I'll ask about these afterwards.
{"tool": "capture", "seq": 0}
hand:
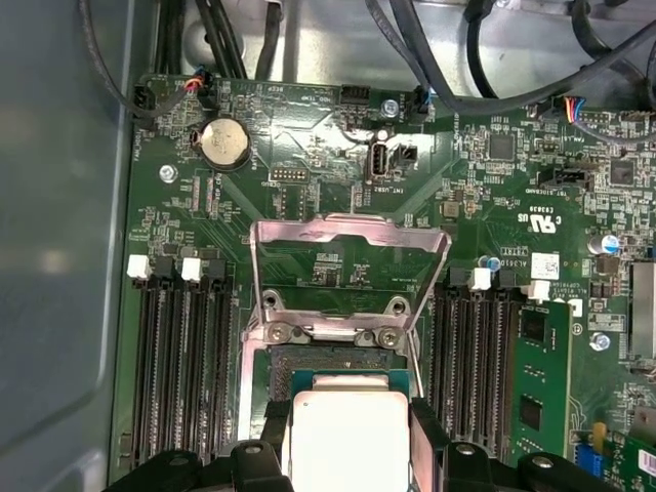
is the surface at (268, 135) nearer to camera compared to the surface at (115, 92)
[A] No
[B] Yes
A
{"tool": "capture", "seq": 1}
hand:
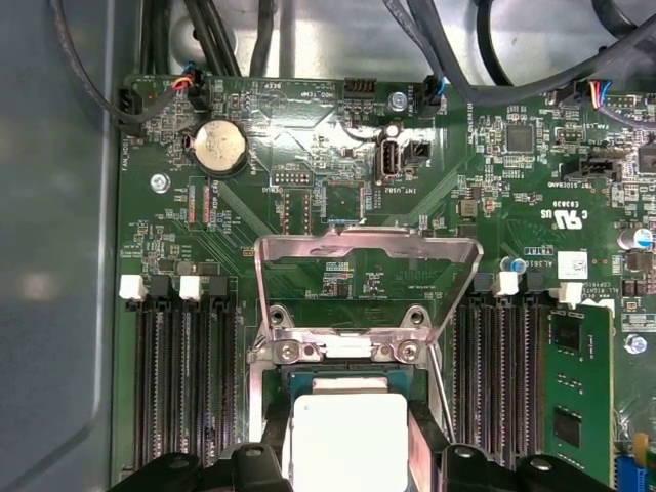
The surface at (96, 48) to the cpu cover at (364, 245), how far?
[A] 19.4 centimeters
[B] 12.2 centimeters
B
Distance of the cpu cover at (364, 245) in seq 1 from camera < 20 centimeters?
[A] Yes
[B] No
A
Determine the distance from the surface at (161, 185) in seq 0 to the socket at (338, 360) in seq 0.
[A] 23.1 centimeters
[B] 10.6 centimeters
B
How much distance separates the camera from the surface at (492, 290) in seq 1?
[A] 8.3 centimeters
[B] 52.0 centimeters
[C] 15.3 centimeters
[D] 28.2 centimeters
C
